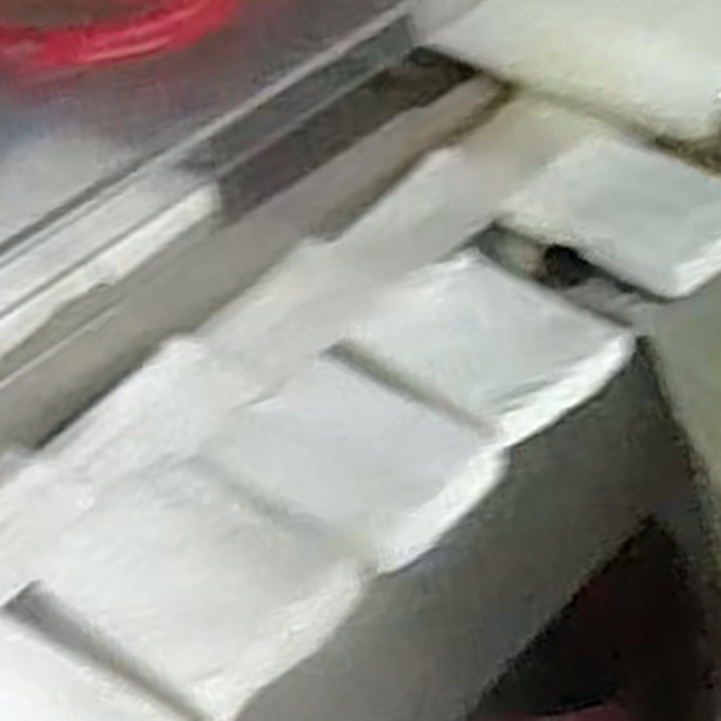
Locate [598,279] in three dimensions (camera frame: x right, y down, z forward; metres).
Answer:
(0.106, -0.036, 0.646)

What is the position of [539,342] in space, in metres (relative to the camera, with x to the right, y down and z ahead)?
(0.074, -0.007, 0.597)

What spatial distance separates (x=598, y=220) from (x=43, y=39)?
347 mm

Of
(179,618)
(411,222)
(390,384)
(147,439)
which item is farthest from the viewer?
(411,222)

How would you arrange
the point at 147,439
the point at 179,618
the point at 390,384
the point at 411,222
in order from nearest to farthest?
1. the point at 179,618
2. the point at 390,384
3. the point at 147,439
4. the point at 411,222

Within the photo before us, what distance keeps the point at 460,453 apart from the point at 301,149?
33.5cm

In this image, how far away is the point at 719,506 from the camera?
0.68 metres

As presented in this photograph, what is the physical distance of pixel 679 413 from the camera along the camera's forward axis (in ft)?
2.17

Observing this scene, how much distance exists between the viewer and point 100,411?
0.65 meters

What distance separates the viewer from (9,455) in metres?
0.64

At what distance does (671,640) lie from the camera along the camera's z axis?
46.22 inches

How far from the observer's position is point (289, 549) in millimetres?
507

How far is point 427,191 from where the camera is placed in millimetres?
768

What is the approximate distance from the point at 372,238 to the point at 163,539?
0.27 meters

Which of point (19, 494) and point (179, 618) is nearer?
point (179, 618)

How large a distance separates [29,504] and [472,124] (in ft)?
1.11

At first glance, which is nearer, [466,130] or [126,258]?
[126,258]

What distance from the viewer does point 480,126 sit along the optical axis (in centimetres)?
80.4

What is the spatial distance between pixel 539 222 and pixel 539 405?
126 millimetres

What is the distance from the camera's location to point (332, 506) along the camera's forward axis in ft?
1.71

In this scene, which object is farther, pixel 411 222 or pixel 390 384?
pixel 411 222

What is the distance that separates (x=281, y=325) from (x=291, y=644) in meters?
0.24

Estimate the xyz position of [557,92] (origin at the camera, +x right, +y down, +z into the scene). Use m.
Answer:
(0.111, -0.150, 0.822)
